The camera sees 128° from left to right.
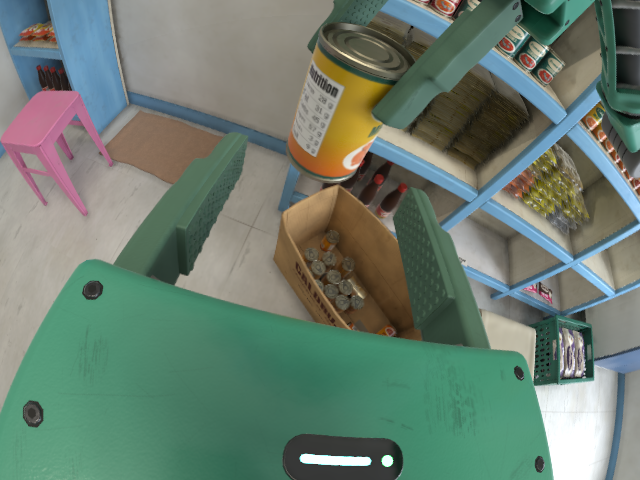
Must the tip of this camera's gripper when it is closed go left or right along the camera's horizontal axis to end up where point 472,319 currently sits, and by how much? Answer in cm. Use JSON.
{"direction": "right", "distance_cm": 4.6}

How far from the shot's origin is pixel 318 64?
0.394 feet

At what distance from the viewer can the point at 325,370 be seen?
4.4 centimetres

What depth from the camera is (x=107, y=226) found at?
3.039 feet

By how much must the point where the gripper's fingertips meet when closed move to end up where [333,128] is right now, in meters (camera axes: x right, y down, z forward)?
(0.004, -0.025, 0.000)

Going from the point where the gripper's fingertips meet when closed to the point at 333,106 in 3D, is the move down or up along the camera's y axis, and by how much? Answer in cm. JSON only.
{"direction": "up", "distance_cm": 3.3}

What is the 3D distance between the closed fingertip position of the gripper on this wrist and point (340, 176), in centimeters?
4.0

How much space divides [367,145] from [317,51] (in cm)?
6.3

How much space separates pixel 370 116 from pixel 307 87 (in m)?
0.037

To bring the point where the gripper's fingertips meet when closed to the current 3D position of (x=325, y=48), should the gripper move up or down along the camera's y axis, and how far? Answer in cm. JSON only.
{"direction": "up", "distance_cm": 5.5}

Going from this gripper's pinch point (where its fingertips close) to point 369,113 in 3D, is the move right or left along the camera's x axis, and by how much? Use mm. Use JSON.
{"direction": "right", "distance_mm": 21}

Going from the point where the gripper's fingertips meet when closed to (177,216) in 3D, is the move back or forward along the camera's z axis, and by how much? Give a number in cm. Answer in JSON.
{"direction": "back", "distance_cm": 6.8}

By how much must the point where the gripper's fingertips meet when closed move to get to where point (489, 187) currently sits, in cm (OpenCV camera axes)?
(48.8, -11.9, 58.0)

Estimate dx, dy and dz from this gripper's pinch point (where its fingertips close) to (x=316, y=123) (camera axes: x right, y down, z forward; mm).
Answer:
(-5, -29, 2)

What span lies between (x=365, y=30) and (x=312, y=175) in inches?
3.79

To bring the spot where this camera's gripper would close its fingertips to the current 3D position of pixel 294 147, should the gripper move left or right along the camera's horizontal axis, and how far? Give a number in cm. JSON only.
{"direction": "left", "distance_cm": 1.9}

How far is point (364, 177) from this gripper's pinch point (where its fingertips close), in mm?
1080

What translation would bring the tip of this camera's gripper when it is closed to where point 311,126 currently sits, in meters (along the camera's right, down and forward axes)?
(-0.008, -0.029, 0.006)

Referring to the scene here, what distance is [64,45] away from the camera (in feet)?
1.949

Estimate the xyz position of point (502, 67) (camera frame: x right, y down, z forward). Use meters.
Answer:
(0.379, -0.359, 0.436)
